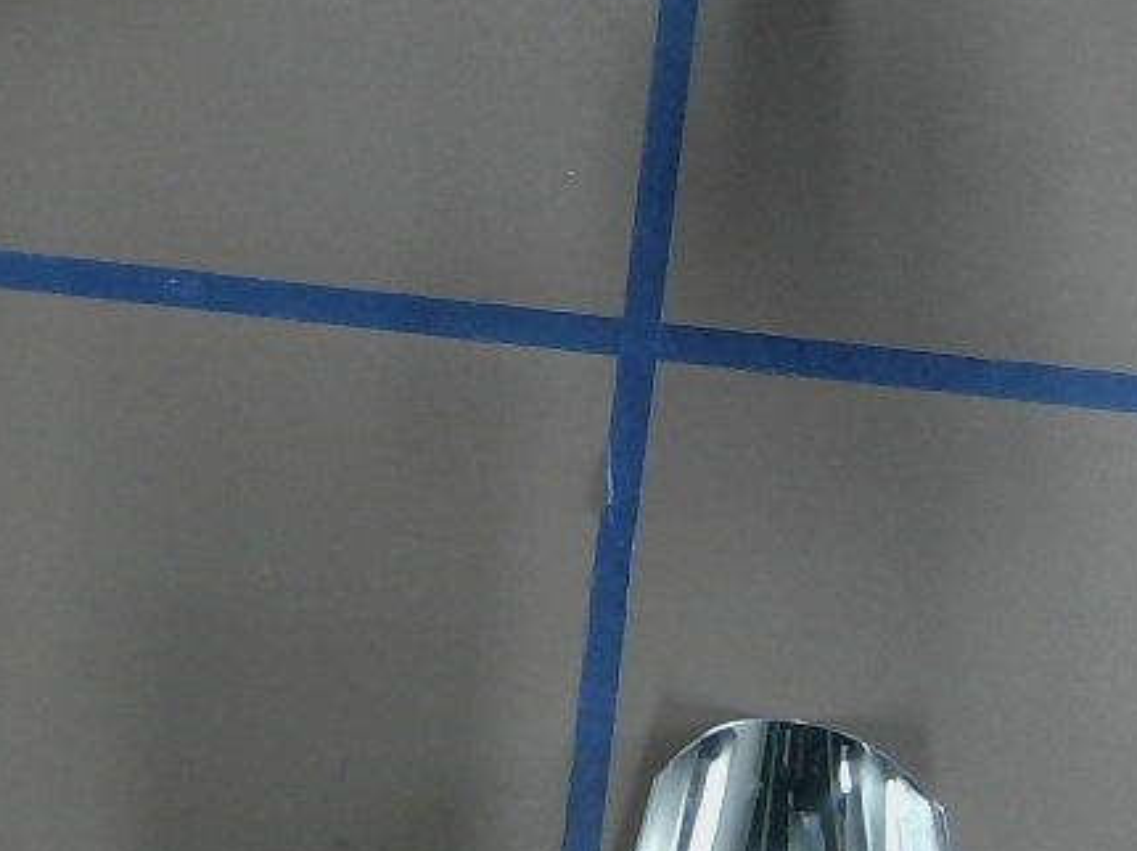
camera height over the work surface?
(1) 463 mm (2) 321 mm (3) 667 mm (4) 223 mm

2

